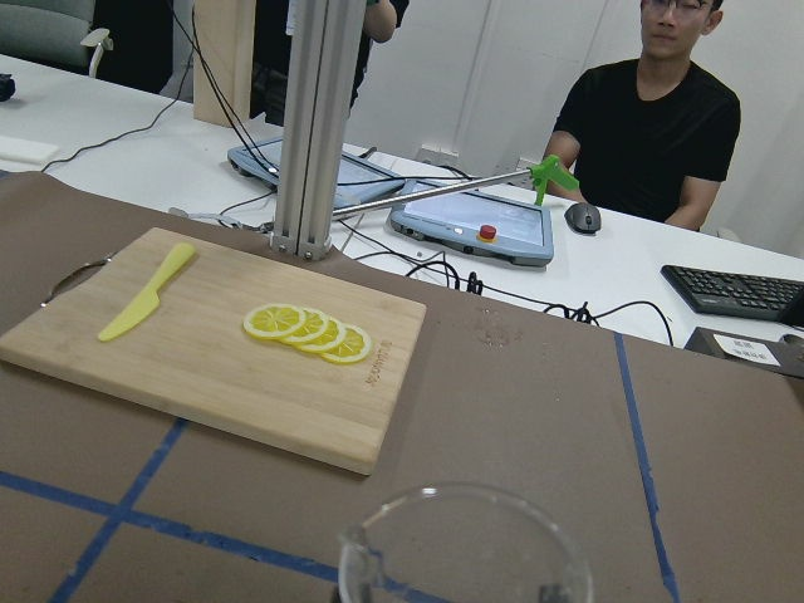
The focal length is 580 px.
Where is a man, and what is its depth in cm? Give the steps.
Location: (646, 128)
Opposite edges: (577, 82), (739, 123)
Apparent span = √((739 − 577)² + (123 − 82)²) = 167 px
Actual span ≈ 43.5 cm
Distance = focal length × actual span / apparent span = 580 × 43.5 / 167 = 151.1 cm
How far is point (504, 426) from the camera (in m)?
0.54
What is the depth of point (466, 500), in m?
0.38
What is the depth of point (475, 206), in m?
1.12
